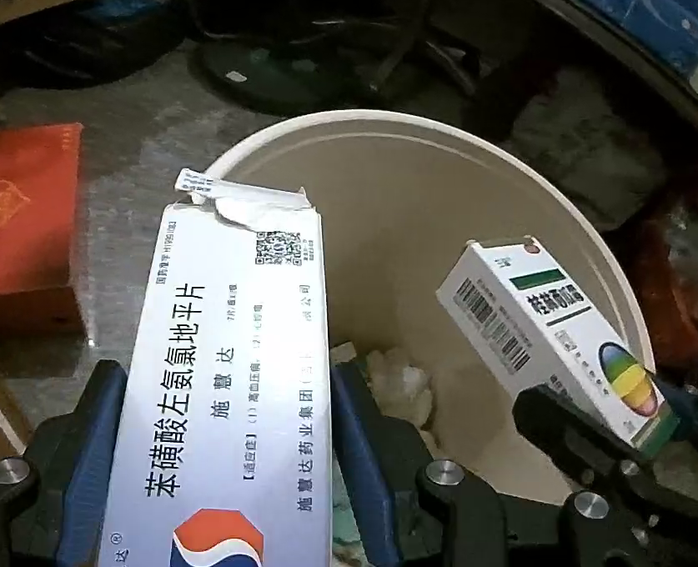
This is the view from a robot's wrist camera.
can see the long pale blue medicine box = YES
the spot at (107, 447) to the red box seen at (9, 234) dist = 605 mm
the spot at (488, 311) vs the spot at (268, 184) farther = the spot at (268, 184)
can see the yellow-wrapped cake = NO
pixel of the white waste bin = (509, 176)
